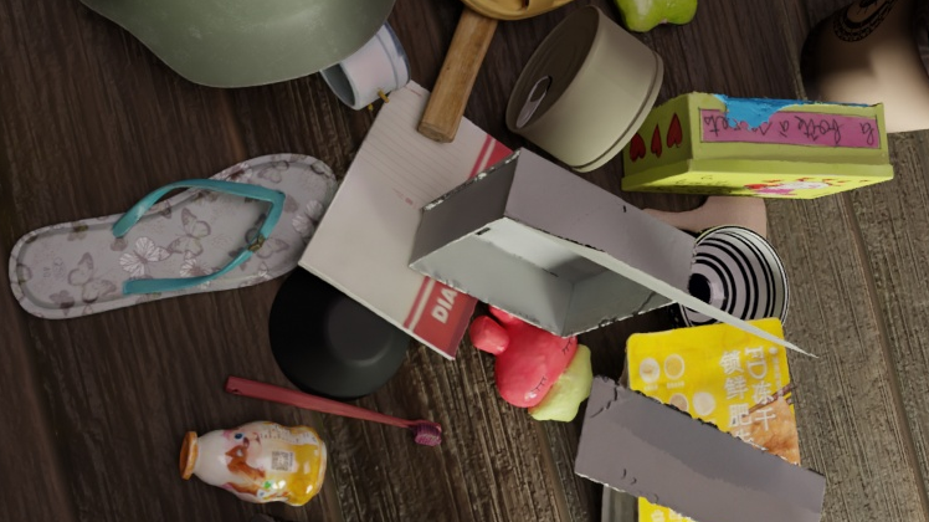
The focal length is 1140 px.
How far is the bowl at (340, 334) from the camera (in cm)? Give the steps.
Edges: (274, 298), (395, 374)
Real size across the line of sight: about 11.7 cm
Size in the image = sqrt((395 - 274)^2 + (374 - 298)^2) = 143 px
Depth = focal length * real size / size in the image = 1140 * 11.7 / 143 = 93.3 cm
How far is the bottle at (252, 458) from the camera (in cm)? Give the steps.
Edges: (179, 452), (325, 472)
Real size across the line of sight: about 11.5 cm
Size in the image = sqrt((325 - 179)^2 + (472 - 452)^2) = 147 px
Depth = focal length * real size / size in the image = 1140 * 11.5 / 147 = 89.2 cm
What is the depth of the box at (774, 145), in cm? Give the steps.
Edges: (624, 150), (892, 164)
Real size across the line of sight: about 24.8 cm
Size in the image = sqrt((892 - 624)^2 + (164 - 150)^2) = 268 px
Depth = focal length * real size / size in the image = 1140 * 24.8 / 268 = 105.5 cm
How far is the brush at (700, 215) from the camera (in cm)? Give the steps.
Edges: (645, 210), (768, 216)
Real size across the line of sight: about 11.8 cm
Size in the image = sqrt((768 - 645)^2 + (216 - 210)^2) = 123 px
Depth = focal length * real size / size in the image = 1140 * 11.8 / 123 = 109.4 cm
